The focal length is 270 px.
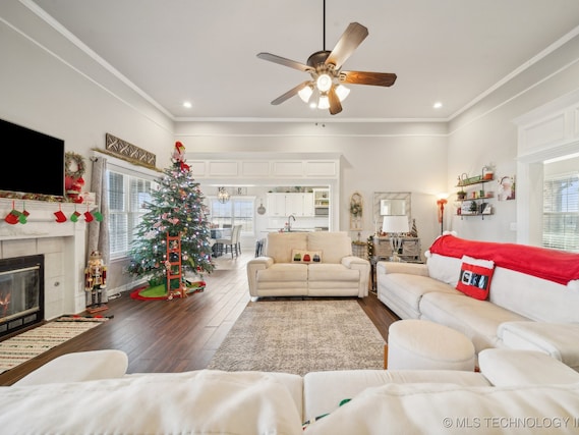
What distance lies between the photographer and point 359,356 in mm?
2273

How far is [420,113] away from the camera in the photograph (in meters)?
5.29

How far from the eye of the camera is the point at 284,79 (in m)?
4.12

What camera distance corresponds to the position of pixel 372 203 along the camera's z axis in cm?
572

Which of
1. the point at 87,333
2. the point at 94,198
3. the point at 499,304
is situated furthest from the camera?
the point at 94,198

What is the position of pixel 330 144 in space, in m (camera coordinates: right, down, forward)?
(0.89, -1.57, 5.71)

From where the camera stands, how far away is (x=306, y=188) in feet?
32.0

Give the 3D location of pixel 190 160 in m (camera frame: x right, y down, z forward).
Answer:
(-2.07, -1.21, 5.79)

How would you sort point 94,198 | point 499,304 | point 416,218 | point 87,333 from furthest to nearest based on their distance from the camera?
1. point 416,218
2. point 94,198
3. point 87,333
4. point 499,304

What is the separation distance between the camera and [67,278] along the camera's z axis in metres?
3.37

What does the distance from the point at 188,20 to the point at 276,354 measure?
3.51 meters

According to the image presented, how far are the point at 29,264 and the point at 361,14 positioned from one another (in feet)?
14.2

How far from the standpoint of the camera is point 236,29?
3071 millimetres

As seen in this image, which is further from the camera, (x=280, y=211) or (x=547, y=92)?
(x=280, y=211)

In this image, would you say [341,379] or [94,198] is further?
[94,198]

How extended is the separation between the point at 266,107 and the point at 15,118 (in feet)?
11.4

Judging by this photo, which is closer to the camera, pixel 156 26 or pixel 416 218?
pixel 156 26

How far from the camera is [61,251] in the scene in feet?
11.0

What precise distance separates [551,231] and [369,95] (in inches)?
171

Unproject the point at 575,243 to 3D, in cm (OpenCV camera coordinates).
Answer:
(502, 46, 449)

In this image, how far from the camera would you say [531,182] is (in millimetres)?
3584

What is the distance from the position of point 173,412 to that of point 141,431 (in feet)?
0.14

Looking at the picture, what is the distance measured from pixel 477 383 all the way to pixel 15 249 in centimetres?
397
